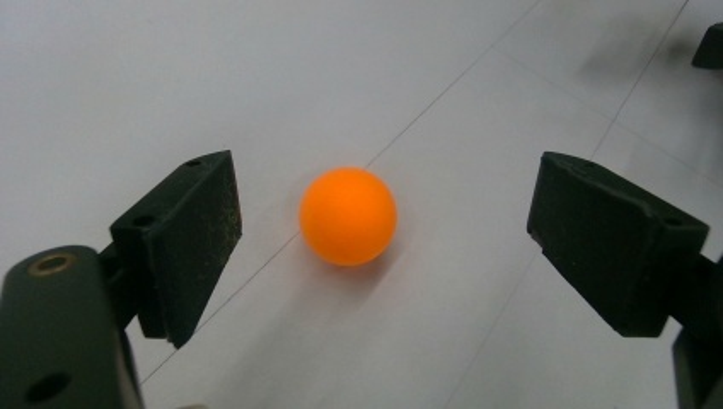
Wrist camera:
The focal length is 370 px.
the orange ball breadth: 3.8 centimetres
